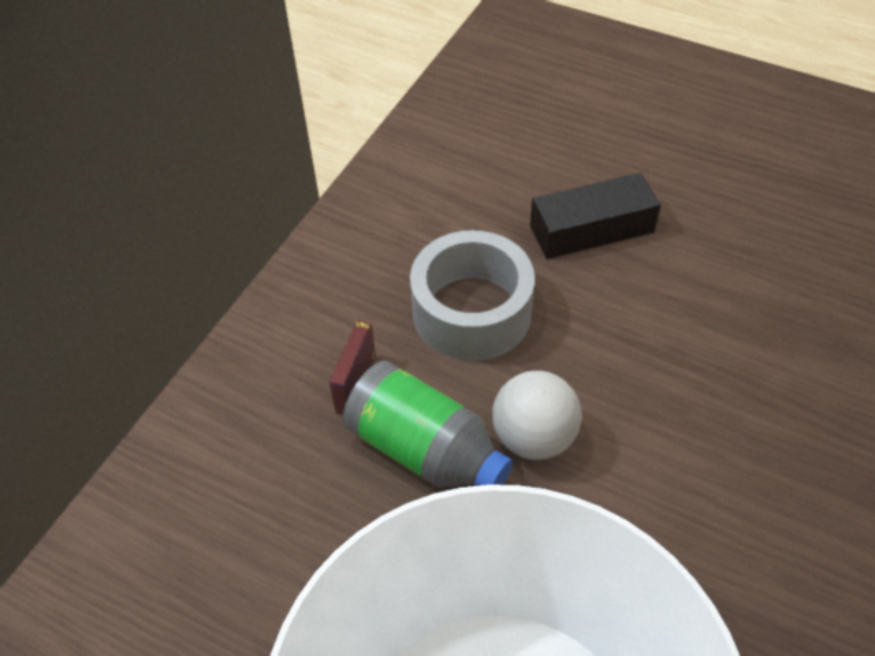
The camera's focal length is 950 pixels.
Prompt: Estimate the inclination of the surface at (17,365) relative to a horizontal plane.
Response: 90 degrees

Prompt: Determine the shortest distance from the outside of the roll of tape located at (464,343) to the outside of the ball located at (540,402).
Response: 4.9 cm

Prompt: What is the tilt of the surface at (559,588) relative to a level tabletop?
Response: 76 degrees

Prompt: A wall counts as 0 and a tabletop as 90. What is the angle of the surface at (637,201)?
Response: 89 degrees

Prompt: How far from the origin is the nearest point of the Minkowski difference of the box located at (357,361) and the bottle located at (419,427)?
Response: 1.3 cm

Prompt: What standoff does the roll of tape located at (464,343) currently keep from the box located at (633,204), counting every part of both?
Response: 3.8 cm

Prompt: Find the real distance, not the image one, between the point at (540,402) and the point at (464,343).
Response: 10.8 cm

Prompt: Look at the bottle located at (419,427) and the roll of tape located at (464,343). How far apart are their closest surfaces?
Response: 5.1 cm

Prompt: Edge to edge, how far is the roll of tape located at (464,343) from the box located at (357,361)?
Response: 4.2 cm

